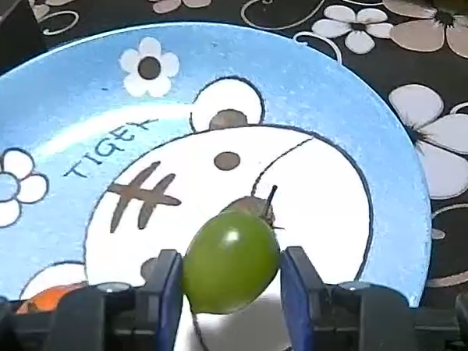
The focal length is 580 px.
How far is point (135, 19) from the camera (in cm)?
33.8
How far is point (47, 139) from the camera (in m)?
0.26
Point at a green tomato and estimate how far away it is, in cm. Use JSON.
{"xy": [231, 271], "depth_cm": 13.9}
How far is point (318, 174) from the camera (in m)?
0.23
